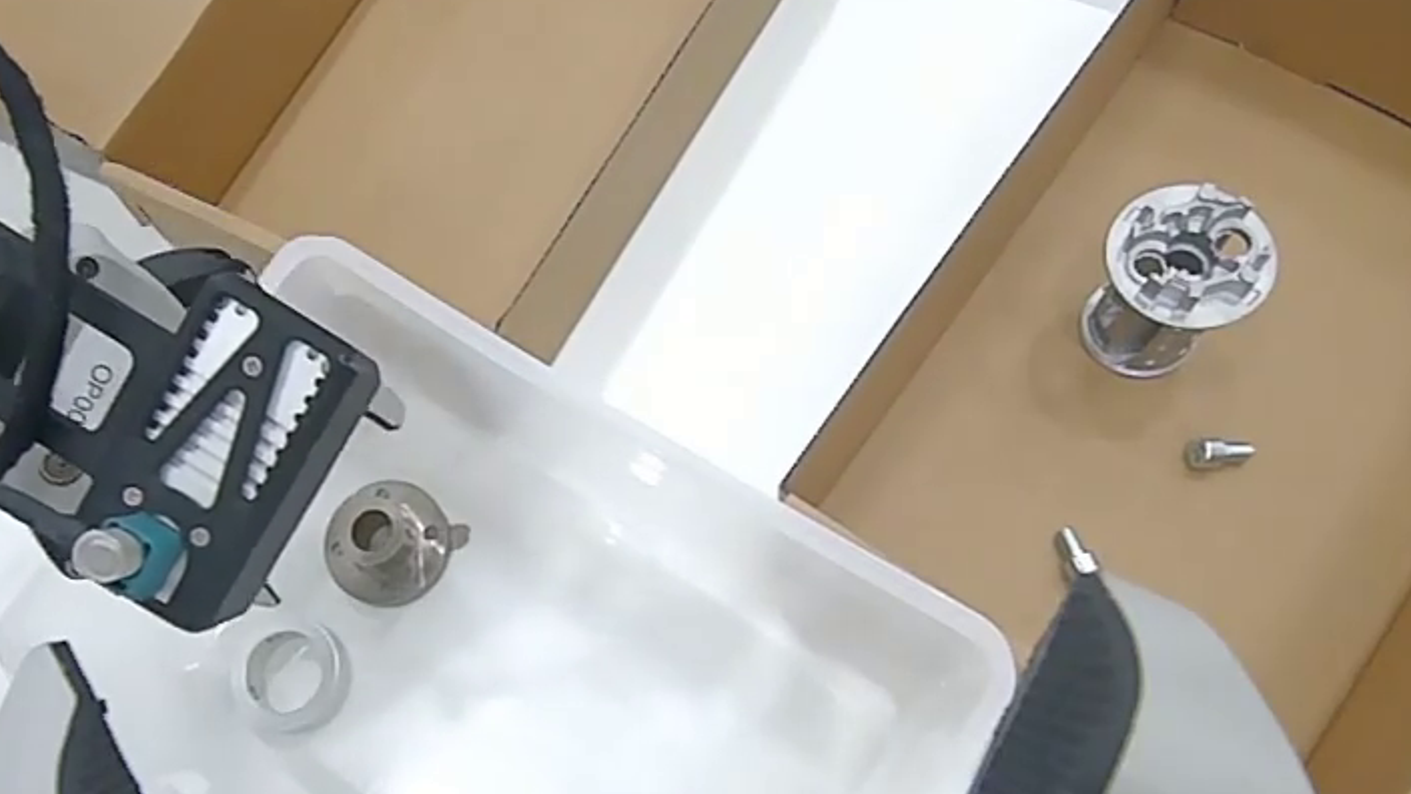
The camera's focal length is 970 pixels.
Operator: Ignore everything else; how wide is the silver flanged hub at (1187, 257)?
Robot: Approximately 5.3 centimetres.
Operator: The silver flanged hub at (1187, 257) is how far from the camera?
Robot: The depth is 34.3 centimetres.
